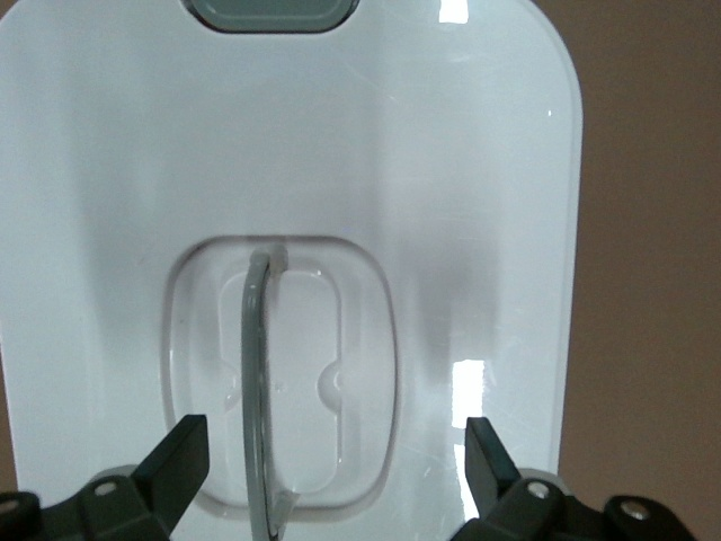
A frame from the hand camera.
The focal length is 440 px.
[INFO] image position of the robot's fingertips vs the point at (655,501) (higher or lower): higher
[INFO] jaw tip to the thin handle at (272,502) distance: 0.05 m
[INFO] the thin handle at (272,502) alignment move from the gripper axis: left 0.03 m and down 0.04 m
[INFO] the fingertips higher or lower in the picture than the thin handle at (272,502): higher
